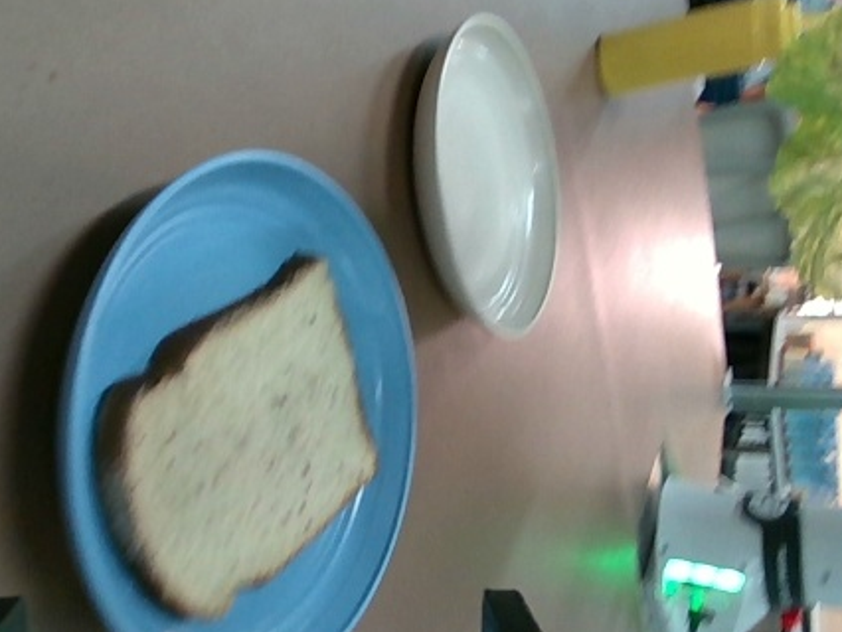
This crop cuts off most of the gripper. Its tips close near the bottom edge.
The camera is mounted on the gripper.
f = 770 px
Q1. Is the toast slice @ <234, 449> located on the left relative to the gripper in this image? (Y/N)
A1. Y

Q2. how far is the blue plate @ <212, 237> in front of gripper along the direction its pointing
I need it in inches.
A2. 5.2in

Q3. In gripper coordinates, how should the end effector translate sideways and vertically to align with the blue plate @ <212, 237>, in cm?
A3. left: 2.6cm and up: 8.2cm

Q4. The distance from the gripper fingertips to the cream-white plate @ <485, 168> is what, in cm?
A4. 41.0cm

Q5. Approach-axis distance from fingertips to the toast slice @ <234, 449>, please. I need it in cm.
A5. 11.1cm

